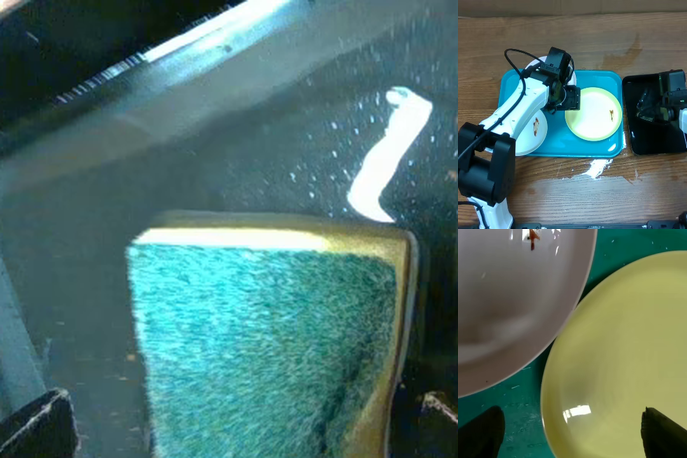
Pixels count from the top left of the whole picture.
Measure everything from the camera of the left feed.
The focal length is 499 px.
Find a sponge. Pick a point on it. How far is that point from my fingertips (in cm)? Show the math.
Where the fingertips would meet: at (242, 419), depth ~ 9.5 cm
Sponge: at (264, 345), depth ~ 9.7 cm
Ahead = object depth - fingertip depth = 9.7 - 9.5 = 0.2 cm
Right of the fingertips ~ 0.4 cm
Down from the fingertips ~ -1.4 cm
Distance = sqrt(ahead**2 + right**2 + down**2) = sqrt(0.2**2 + 0.4**2 + (-1.4)**2) = 1.5 cm
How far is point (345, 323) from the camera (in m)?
0.09
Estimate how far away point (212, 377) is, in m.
0.10
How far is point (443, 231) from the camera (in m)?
0.11
